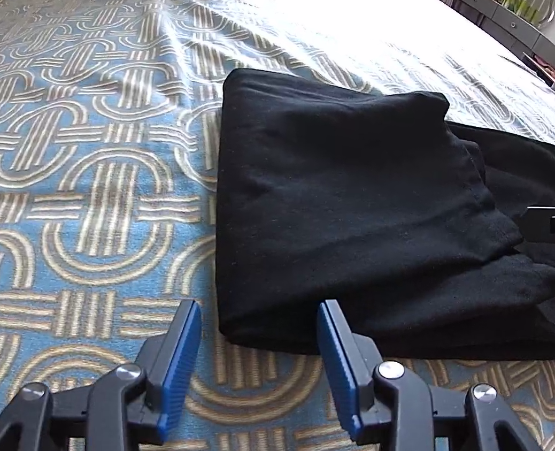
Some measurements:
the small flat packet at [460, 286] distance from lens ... no small flat packet in this image
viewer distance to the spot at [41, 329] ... 10.2 cm
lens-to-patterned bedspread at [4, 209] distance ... 13.0 cm
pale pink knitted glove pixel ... pale pink knitted glove not found
